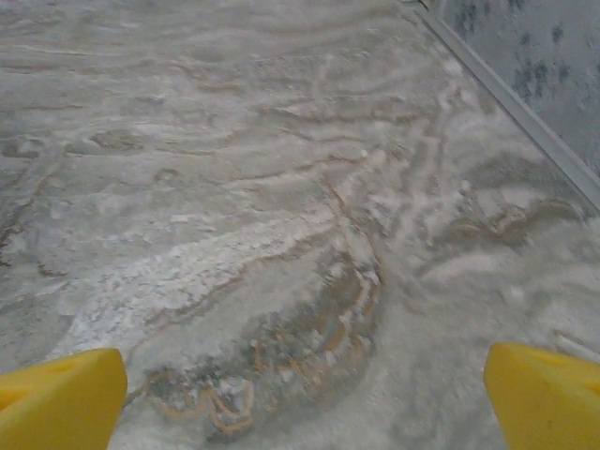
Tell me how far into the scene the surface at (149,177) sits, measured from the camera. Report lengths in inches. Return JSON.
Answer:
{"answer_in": 8.8}
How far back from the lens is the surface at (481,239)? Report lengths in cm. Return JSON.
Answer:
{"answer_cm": 19.5}
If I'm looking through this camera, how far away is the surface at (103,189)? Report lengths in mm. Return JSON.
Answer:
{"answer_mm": 219}
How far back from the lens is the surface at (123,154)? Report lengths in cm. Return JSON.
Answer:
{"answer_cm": 23.6}
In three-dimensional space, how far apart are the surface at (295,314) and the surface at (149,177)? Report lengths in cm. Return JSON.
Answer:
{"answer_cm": 12.6}
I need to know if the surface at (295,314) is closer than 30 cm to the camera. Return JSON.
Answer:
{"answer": true}
